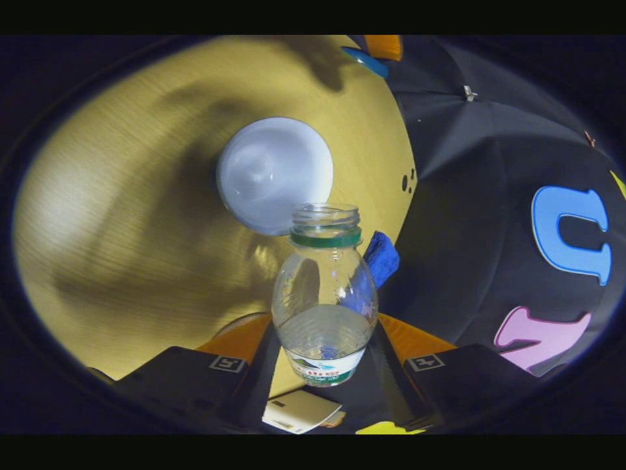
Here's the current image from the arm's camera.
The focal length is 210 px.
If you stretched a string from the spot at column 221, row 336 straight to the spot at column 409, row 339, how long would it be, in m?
0.107 meters
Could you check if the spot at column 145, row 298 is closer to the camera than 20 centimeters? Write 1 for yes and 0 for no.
1
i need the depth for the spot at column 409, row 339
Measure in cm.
9.6 centimeters
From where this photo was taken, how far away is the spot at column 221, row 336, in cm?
10.2 centimeters
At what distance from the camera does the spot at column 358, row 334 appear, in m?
0.105 meters
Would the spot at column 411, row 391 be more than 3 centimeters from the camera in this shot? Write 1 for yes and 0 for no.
1
